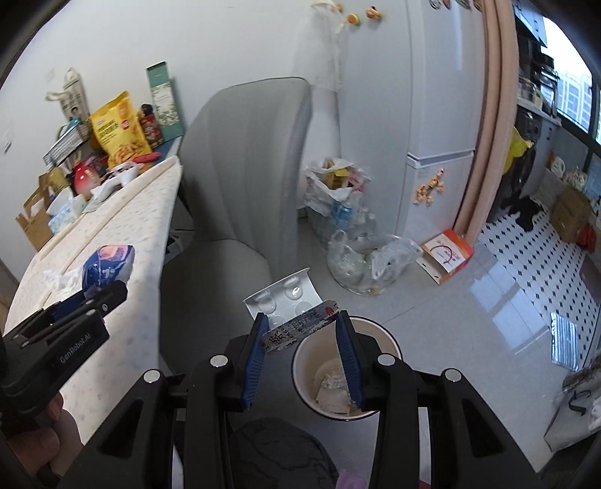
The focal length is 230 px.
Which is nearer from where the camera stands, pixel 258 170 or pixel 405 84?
pixel 258 170

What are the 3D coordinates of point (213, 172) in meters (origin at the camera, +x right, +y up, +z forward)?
(-0.251, 0.247, 0.603)

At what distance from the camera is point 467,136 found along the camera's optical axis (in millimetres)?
689

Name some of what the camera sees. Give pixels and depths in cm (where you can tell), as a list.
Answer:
- orange box [446, 255]: 98.5 cm
- white fridge [432, 113]: 56.2 cm
- round white trash bin [390, 345]: 47.9 cm
- grey chair [244, 189]: 57.9 cm
- silver blister pack [290, 312]

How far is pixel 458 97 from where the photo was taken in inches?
21.27

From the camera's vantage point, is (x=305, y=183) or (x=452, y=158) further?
(x=305, y=183)

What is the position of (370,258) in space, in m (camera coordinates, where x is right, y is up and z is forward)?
(0.288, -0.002, 0.923)

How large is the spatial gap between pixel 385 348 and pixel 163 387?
1.733 ft

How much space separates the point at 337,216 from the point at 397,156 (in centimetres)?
37.3

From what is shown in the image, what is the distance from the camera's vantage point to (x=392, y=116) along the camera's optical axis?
26.94 inches

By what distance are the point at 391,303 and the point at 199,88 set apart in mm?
1288

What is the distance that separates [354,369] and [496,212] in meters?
1.784

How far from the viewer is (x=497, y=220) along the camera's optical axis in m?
1.258

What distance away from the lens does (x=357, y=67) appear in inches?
26.74

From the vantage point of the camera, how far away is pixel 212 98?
0.520 metres

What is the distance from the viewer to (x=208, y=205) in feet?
2.200

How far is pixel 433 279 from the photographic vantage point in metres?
1.035
